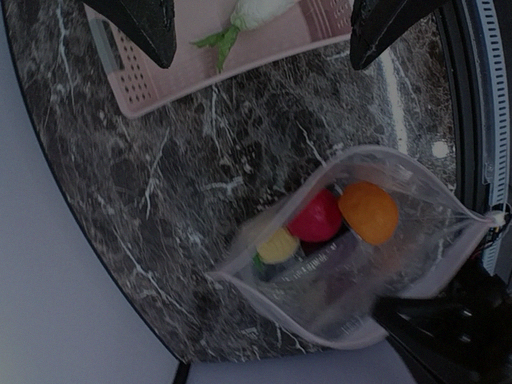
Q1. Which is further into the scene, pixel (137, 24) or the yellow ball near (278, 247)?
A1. The yellow ball near (278, 247).

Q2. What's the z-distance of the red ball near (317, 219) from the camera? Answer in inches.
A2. 12.5 inches.

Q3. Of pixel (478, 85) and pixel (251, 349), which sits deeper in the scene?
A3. Pixel (251, 349).

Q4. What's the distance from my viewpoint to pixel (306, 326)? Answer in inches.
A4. 5.5 inches.

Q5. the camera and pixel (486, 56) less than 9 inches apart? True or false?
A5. False.

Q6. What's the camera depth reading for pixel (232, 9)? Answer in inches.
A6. 12.1 inches.

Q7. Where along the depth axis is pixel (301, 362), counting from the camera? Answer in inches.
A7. 23.8 inches.

